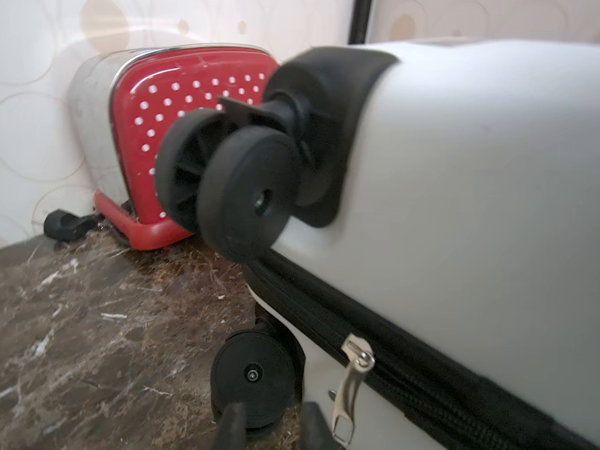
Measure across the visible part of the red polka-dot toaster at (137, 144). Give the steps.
True span ~ 22.6 cm
Edges: (102, 214), (189, 45)
Span in pixels = sqrt((189 - 102)**2 + (214 - 45)**2) = 190 px
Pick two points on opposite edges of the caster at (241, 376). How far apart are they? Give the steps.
True span ~ 5.7 cm
Edges: (213, 361), (290, 403)
Span in pixels = sqrt((290 - 213)**2 + (403 - 361)**2) = 88 px
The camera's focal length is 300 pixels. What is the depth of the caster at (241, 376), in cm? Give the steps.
Distance = focal length * true span / span in pixels = 300 * 5.7 / 88 = 19.4 cm
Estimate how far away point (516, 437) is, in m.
0.111
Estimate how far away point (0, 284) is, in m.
0.315
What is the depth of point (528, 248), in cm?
9.0
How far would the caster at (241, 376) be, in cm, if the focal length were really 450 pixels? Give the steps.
Distance = focal length * true span / span in pixels = 450 * 5.7 / 88 = 29.1 cm
